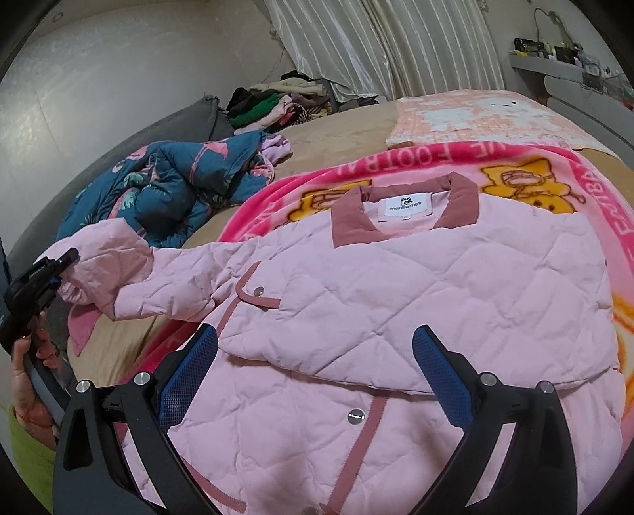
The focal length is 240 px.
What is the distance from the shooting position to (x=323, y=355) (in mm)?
200

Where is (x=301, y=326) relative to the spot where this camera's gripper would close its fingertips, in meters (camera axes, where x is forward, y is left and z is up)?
(0.101, 0.015, -0.027)

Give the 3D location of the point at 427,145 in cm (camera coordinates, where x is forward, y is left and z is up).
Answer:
(45.2, -24.8, 25.4)

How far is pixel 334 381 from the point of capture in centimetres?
19.5

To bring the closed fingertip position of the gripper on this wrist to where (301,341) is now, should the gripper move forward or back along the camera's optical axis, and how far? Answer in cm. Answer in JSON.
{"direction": "forward", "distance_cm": 8.6}

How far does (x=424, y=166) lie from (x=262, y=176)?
0.544 meters

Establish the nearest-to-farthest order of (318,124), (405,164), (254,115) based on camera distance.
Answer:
(405,164) < (318,124) < (254,115)

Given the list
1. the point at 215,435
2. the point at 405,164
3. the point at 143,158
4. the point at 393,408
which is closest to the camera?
the point at 393,408

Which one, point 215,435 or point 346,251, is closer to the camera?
point 215,435

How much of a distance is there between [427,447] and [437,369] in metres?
0.110

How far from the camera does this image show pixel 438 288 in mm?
193

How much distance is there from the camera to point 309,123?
4.692 ft

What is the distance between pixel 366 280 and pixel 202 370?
0.584 feet

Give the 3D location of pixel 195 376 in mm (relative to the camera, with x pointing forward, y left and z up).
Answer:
(85, 50, -49)

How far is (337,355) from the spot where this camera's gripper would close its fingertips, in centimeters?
8.2

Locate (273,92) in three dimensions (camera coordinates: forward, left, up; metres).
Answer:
(1.759, 0.371, 1.480)

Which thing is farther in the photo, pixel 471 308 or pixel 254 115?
pixel 254 115

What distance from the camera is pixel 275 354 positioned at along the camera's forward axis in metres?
0.221

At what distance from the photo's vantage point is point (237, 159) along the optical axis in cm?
77.1

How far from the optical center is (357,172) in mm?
520

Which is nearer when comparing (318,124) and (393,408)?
(393,408)

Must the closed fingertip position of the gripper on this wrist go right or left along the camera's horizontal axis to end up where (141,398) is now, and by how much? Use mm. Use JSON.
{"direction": "left", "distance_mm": 57}

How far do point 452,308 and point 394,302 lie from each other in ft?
0.171

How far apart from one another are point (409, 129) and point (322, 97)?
1.713 metres

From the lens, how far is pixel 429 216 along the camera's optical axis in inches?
12.40

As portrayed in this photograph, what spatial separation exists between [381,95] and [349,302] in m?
2.513

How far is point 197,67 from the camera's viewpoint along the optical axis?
1654mm
